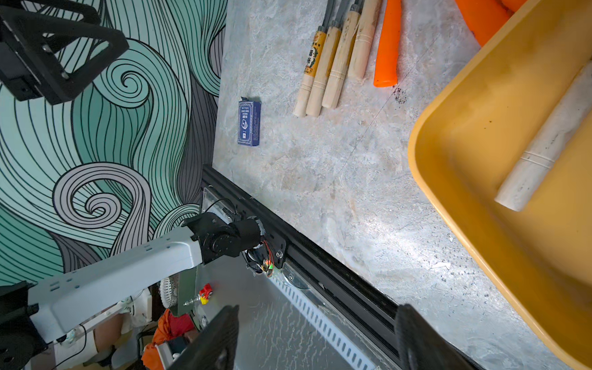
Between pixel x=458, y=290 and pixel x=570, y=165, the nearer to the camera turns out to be pixel x=570, y=165.
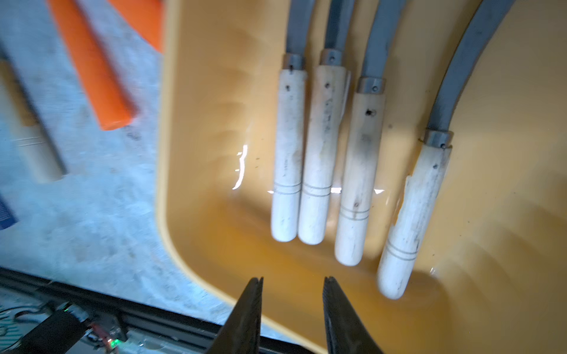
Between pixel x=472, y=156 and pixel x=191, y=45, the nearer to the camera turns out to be pixel x=191, y=45.
